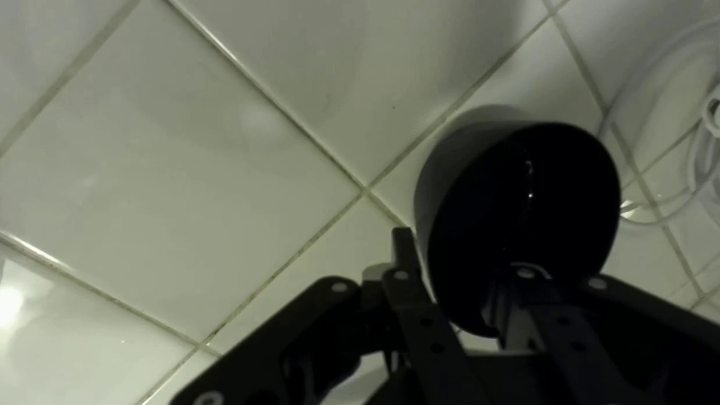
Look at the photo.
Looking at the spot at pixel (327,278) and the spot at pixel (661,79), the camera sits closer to the spot at pixel (327,278).
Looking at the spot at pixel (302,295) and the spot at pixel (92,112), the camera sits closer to the spot at pixel (302,295).
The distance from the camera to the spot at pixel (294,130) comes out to 18 cm.
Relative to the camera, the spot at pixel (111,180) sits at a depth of 17 cm.
